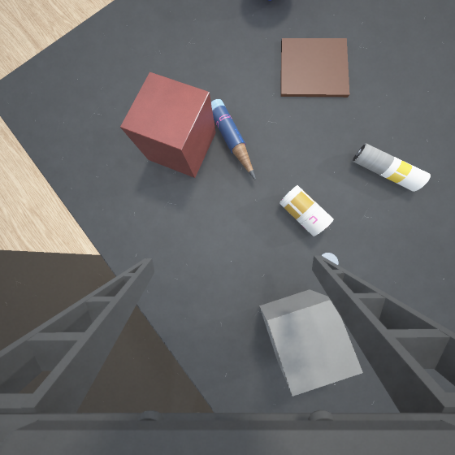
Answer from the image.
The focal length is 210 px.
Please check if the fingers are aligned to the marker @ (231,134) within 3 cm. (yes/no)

No.

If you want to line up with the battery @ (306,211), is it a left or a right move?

Right.

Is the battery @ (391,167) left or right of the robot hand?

Right.

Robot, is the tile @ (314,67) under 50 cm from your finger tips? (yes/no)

Yes.

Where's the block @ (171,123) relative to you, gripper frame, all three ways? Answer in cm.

Left: 5.4 cm; up: 8.5 cm; forward: 9.8 cm.

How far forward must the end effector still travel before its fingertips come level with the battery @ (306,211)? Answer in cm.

Roughly 8.9 cm.

